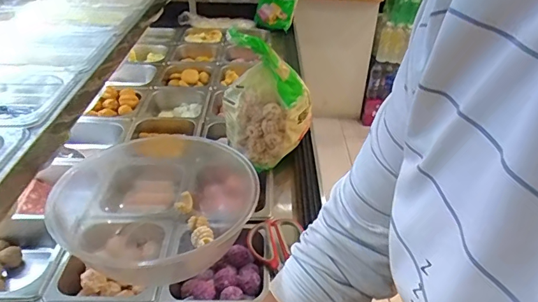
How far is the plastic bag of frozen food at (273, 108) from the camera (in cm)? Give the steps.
Endpoints: (259, 36), (259, 172)
Physical span ≈ 25.9 cm
Apparent span = 172 - 36 = 136 px
Focal length ≈ 440 px
Distance = focal length · physical span / apparent span = 440 · 25.9 / 136 = 83.8 cm
